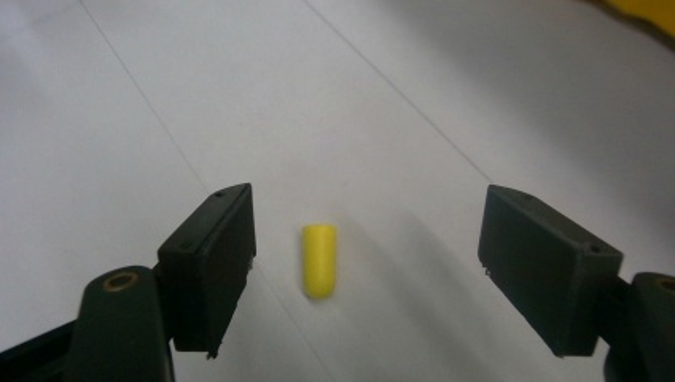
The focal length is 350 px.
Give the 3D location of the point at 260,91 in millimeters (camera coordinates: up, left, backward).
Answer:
(45, 35, -158)

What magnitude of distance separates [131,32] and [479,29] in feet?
0.567

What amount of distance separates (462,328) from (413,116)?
86 millimetres

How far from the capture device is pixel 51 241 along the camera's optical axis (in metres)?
0.135

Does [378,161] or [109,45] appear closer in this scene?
[378,161]

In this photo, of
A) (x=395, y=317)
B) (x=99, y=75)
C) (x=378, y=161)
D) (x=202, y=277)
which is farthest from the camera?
(x=99, y=75)

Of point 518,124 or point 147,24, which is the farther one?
point 147,24

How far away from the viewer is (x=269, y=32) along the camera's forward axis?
0.170 m

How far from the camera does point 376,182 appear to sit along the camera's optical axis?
0.459 ft

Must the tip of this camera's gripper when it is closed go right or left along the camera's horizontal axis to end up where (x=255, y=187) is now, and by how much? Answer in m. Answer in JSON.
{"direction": "left", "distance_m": 0.042}

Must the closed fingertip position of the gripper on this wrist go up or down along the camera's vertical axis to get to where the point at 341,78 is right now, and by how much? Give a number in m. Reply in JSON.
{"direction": "up", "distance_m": 0.058}

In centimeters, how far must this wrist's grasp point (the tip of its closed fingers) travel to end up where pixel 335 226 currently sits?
2.5

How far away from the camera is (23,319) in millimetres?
125

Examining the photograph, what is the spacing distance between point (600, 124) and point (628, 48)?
0.046m

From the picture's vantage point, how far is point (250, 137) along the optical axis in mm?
149

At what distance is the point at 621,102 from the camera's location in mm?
149

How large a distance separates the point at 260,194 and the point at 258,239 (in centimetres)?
1.8

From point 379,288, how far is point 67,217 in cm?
12.7

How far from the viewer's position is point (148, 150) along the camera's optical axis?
149 mm

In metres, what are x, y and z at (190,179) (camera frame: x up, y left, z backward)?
(0.005, 0.061, -0.143)

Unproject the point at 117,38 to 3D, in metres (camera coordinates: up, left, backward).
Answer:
(0.076, 0.110, -0.172)

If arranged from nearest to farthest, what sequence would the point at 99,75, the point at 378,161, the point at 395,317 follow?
the point at 395,317, the point at 378,161, the point at 99,75

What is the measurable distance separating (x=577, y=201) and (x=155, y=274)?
14.6 centimetres

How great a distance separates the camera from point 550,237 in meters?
0.070

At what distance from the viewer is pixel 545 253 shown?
0.235 ft

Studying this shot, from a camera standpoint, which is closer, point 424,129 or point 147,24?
point 424,129

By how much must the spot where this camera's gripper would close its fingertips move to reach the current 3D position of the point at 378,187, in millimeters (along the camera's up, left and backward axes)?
(8, -8, -27)
